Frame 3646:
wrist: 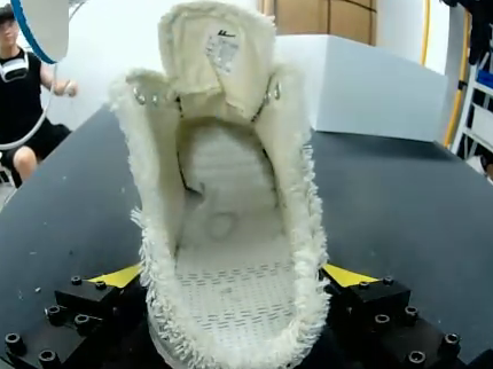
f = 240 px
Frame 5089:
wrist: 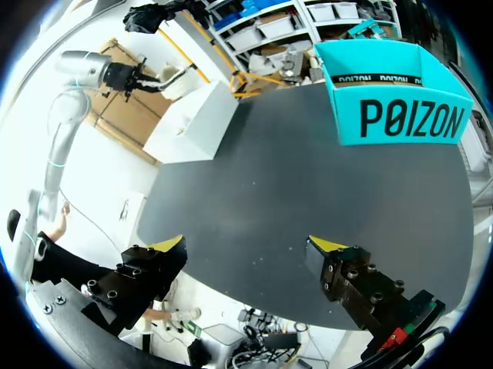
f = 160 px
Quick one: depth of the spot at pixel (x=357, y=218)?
Around 24.6 centimetres
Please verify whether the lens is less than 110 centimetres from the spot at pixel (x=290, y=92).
Yes
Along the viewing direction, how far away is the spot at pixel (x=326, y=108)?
Around 39.6 centimetres
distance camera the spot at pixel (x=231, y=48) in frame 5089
Around 178.0 centimetres
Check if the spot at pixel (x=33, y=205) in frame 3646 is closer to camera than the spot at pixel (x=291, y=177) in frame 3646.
No
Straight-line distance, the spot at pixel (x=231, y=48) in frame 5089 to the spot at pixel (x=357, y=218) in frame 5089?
Around 259.1 centimetres
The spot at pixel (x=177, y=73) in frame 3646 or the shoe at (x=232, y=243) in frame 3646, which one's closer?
The shoe at (x=232, y=243) in frame 3646
